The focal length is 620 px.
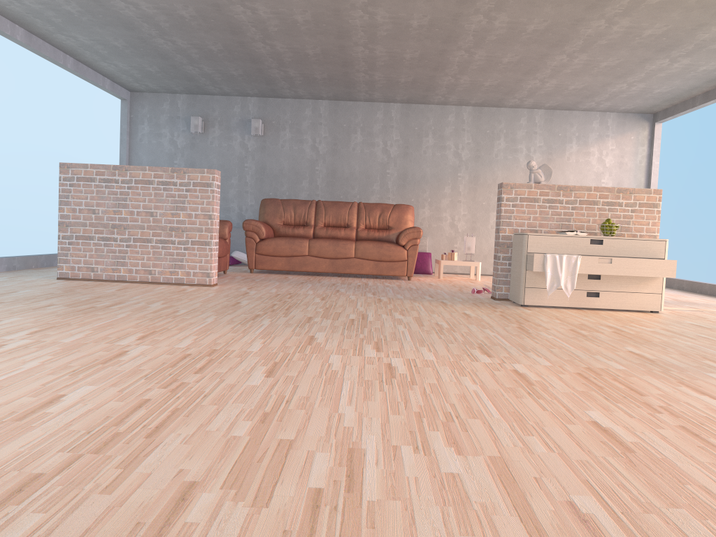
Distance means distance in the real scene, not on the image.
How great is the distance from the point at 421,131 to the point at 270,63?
2753mm

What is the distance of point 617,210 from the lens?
5.50 m

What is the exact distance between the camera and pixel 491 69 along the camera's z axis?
705 cm

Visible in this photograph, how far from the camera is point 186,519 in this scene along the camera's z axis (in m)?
1.16

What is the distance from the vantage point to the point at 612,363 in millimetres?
2869

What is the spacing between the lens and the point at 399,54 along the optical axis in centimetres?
664

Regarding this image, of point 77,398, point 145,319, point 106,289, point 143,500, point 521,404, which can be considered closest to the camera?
point 143,500

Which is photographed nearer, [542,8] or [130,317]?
[130,317]

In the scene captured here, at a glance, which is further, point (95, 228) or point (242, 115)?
point (242, 115)

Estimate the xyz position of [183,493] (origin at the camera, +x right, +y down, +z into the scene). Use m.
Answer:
(-0.36, 0.46, 1.26)

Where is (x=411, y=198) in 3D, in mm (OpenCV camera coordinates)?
(791, -1039, 9166)

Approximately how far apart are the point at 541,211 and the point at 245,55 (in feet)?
12.2

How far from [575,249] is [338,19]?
9.57 ft

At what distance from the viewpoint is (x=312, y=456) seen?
1509 mm

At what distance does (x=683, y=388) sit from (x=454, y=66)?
5346 mm

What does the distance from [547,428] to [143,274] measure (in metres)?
4.56

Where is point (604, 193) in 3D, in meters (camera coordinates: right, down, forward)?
(2.19, -0.67, 5.50)

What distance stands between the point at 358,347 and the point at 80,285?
3227 millimetres

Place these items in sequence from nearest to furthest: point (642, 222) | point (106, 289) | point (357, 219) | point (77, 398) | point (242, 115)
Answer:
point (77, 398)
point (106, 289)
point (642, 222)
point (357, 219)
point (242, 115)

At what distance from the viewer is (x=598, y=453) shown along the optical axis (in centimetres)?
162

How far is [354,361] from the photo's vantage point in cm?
264

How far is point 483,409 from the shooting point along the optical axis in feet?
6.54
